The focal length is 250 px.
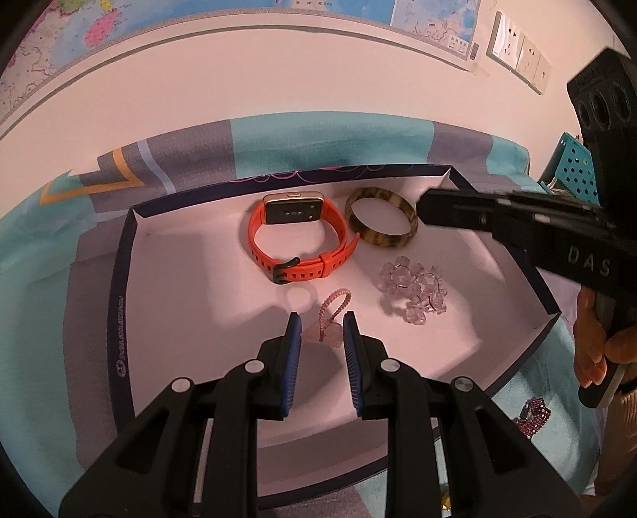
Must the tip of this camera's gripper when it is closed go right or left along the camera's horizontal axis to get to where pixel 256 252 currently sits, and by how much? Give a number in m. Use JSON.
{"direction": "left", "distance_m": 0.038}

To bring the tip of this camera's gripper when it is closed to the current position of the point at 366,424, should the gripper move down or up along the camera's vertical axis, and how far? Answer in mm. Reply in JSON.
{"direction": "down", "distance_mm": 53}

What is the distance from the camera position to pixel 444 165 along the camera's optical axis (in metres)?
0.217

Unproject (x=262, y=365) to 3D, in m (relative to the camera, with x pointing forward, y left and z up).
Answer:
(0.078, 0.020, -0.037)

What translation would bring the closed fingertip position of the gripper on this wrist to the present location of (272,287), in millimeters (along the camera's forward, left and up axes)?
(16, 29, 17)

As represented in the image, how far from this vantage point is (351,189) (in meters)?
0.200

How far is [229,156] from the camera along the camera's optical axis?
210 millimetres

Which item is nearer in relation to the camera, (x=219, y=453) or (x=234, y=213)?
(x=219, y=453)

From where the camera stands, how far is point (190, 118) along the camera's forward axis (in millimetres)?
181

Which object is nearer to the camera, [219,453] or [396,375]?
[219,453]

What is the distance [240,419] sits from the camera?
0.054 m

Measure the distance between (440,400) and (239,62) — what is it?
26.5cm

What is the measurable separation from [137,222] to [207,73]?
0.142 metres

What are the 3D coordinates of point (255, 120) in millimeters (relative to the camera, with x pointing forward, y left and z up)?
(202, 62, 131)

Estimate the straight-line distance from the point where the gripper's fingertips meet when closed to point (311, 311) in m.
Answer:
0.012

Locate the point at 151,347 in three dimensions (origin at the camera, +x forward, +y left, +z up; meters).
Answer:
(0.109, 0.097, -0.052)

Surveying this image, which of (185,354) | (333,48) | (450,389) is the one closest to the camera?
(450,389)

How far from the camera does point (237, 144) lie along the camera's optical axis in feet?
0.666

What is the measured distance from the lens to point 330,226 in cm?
18.2

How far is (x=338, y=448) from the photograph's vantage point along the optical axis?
0.316 feet

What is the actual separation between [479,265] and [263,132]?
23.3 cm

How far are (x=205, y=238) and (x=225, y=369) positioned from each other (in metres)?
0.093

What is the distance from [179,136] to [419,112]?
0.935ft

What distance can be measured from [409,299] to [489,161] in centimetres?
38.9

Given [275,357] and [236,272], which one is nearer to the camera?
[275,357]

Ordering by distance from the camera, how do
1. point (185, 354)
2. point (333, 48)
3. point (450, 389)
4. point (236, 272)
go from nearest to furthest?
point (450, 389)
point (185, 354)
point (236, 272)
point (333, 48)

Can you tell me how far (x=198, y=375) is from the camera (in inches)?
4.26
